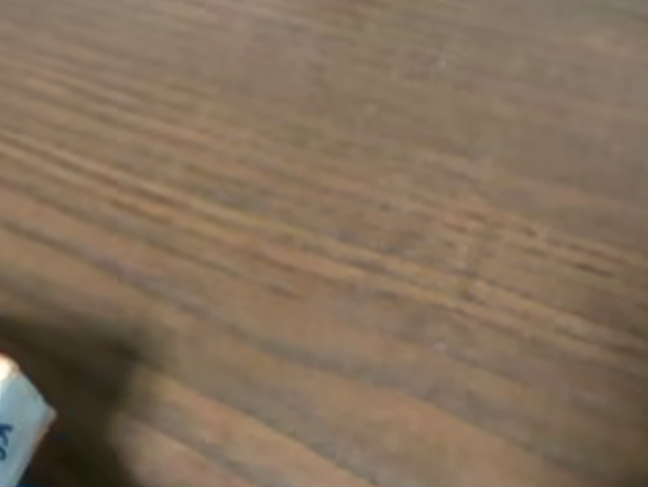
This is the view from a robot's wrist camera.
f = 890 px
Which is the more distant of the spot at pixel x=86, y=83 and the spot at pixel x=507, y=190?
The spot at pixel x=86, y=83.
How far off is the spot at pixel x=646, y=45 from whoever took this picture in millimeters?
Roughly 273 mm.
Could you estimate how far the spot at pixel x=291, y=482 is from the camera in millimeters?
Roughly 231 mm.
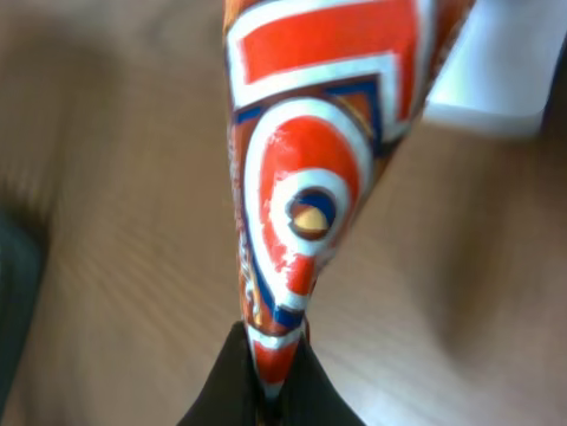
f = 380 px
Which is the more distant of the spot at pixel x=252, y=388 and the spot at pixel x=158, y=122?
The spot at pixel x=158, y=122.
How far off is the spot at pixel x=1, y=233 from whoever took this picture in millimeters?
Roughly 372 mm.
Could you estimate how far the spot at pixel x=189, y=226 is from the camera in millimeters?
Roughly 267 mm.
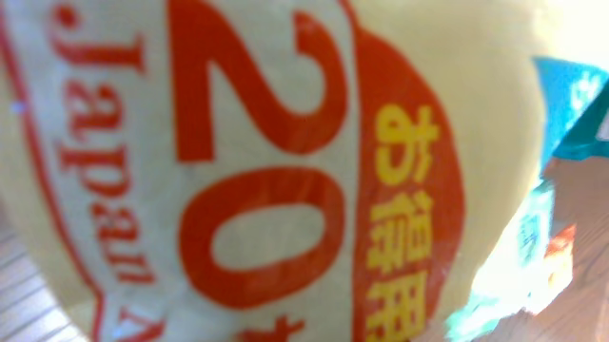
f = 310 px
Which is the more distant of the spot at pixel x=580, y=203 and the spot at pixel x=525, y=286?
The spot at pixel x=580, y=203.
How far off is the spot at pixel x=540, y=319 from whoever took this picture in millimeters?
Roughly 350 mm.
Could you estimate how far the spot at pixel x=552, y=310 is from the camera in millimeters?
Roughly 362 mm.
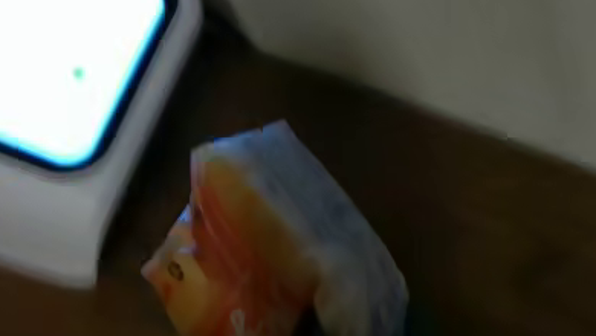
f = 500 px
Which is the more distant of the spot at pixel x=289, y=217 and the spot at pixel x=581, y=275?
The spot at pixel x=581, y=275.
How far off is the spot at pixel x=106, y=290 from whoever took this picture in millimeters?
Roughly 223 mm.
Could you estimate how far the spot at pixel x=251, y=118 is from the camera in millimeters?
Roughly 273 mm.
